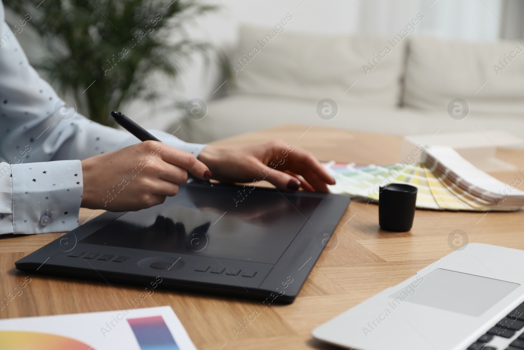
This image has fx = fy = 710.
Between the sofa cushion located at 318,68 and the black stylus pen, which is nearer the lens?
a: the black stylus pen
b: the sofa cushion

a

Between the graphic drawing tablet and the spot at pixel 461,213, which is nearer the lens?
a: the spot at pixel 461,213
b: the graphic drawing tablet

b

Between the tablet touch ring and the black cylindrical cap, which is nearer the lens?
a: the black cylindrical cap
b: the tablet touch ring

b

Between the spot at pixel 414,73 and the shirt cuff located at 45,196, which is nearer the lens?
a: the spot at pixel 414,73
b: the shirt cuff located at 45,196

b

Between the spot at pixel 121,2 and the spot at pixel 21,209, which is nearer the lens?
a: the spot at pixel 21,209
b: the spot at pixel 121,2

a

